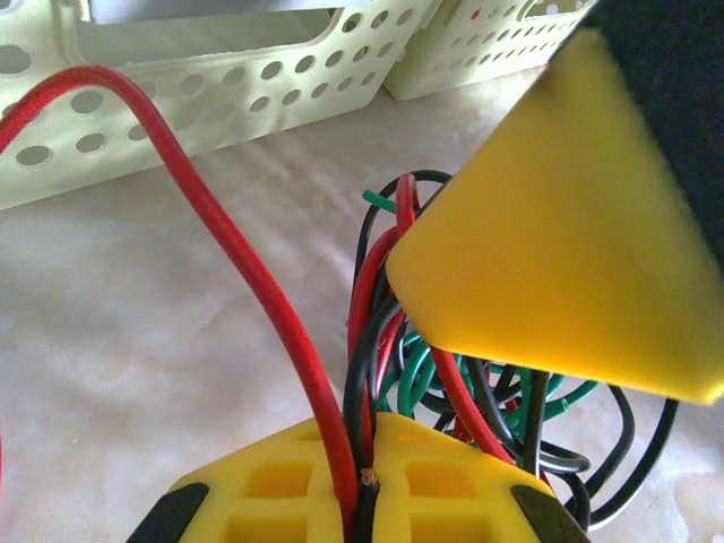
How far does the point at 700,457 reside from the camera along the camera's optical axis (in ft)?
0.648

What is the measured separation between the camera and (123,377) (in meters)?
0.124

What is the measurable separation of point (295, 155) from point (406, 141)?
0.064 m

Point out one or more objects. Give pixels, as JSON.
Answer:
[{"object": "thin green cable", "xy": [410, 382]}, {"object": "thin black cable", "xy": [358, 378]}, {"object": "thin red cable", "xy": [243, 265]}]

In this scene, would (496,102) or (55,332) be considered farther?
(496,102)

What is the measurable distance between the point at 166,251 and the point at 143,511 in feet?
0.251

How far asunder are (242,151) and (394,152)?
75 mm

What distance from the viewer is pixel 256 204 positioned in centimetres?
17.0

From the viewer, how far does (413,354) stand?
11.1cm

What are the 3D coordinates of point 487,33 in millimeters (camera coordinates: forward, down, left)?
(219, -120, -66)

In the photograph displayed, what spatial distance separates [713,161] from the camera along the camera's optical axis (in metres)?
0.033

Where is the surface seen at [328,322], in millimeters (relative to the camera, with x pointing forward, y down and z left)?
(158, 17, 9)

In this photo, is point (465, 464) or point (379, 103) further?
point (379, 103)

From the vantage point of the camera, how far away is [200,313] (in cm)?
14.1

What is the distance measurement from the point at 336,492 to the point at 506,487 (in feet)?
0.080

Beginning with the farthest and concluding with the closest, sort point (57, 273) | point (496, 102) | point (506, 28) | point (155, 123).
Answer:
point (496, 102)
point (506, 28)
point (57, 273)
point (155, 123)

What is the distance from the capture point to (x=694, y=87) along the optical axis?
0.033 meters

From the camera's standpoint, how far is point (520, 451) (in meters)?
0.091
